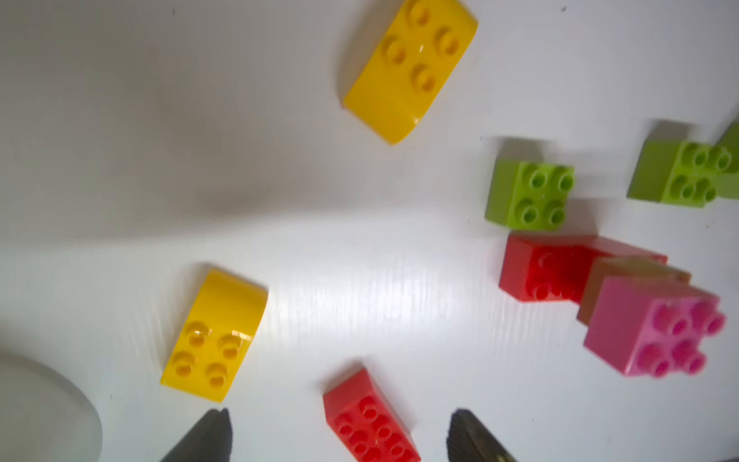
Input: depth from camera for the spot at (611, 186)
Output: approx. 201 mm
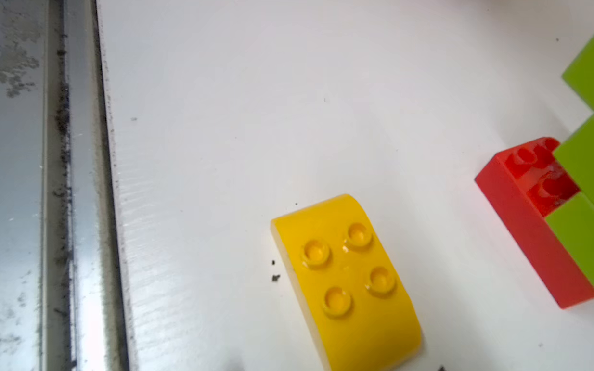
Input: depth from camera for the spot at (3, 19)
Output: approx. 186 mm
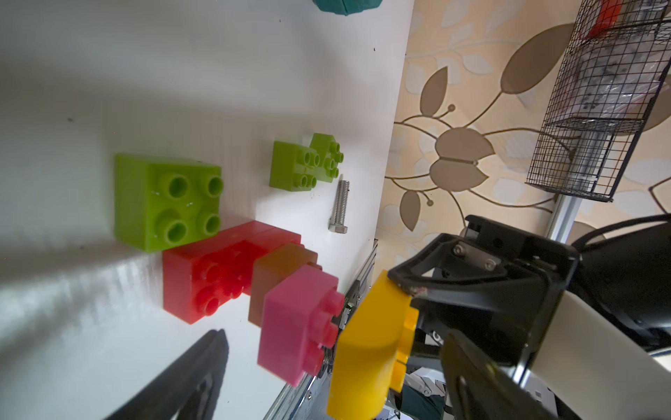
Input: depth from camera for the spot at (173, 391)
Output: approx. 66 mm
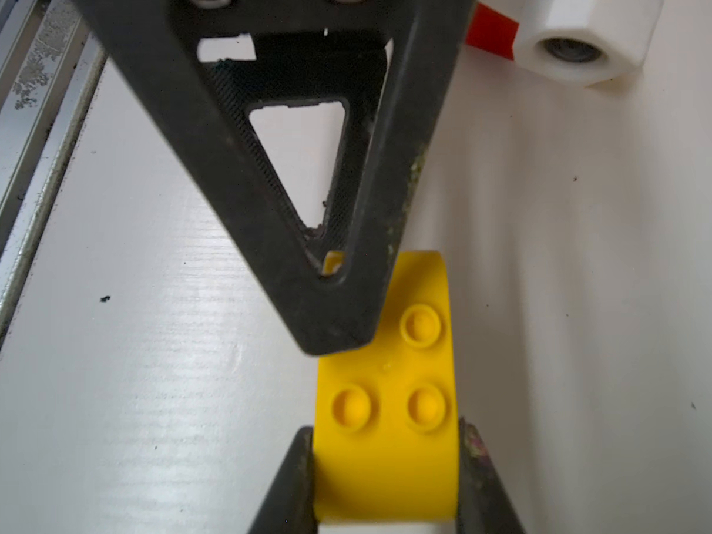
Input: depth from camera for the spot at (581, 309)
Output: approx. 191 mm
